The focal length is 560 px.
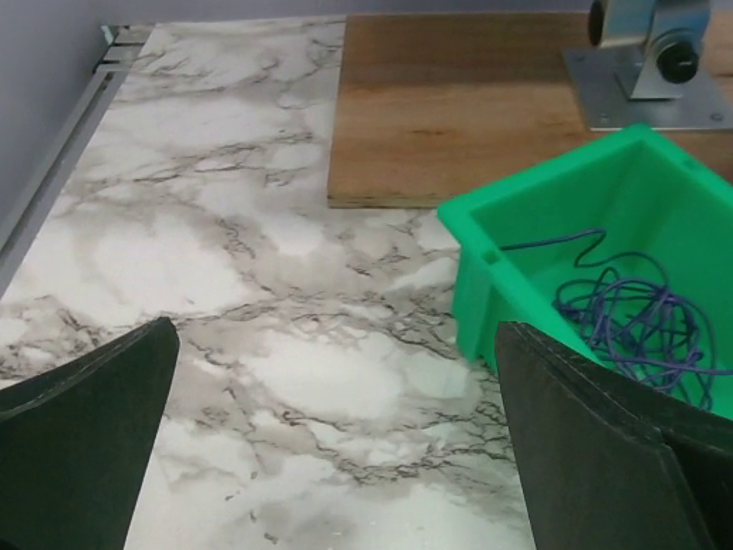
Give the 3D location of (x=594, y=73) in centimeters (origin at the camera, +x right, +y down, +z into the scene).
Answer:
(16.7, -14.8, 40.4)

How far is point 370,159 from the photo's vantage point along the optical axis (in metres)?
0.360

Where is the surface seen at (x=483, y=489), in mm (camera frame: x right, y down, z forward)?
(51, 93, 243)

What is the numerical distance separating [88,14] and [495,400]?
50.4 cm

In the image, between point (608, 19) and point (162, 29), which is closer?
point (608, 19)

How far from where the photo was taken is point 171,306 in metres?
0.309

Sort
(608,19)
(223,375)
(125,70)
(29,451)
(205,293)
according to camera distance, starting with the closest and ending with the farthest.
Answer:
(29,451) < (223,375) < (205,293) < (608,19) < (125,70)

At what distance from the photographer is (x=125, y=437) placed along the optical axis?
0.116 meters

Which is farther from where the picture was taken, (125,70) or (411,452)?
(125,70)

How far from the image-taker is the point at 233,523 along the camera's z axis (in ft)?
0.778

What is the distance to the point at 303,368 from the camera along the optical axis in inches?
11.11

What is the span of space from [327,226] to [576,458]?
25.9 cm

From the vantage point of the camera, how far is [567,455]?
4.00 inches

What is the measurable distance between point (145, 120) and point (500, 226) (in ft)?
0.969

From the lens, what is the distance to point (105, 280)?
32.1 centimetres

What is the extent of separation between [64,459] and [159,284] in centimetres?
23.7

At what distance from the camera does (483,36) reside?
1.470 feet
